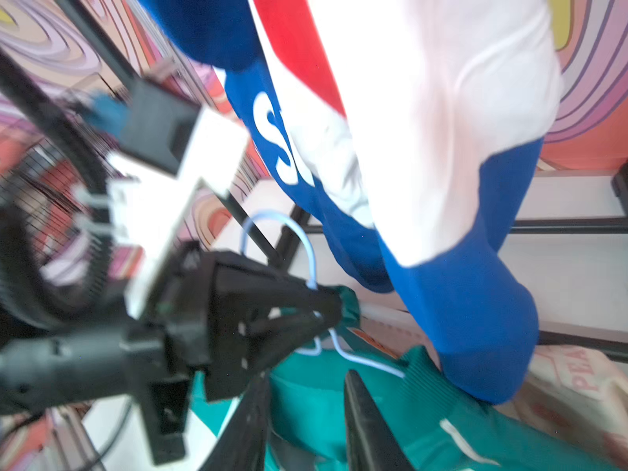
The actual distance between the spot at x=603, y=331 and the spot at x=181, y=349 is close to 443 mm.
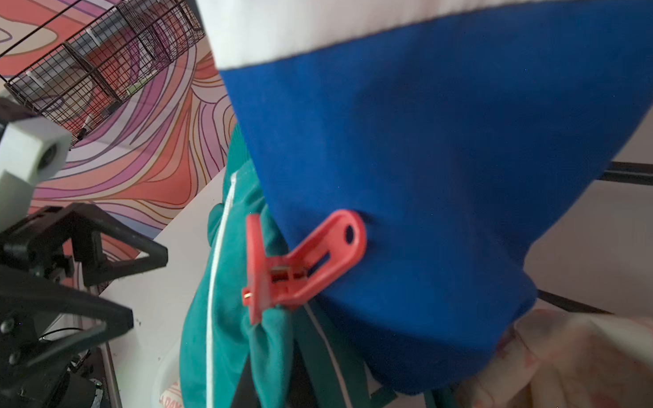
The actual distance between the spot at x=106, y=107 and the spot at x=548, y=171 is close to 733 mm.
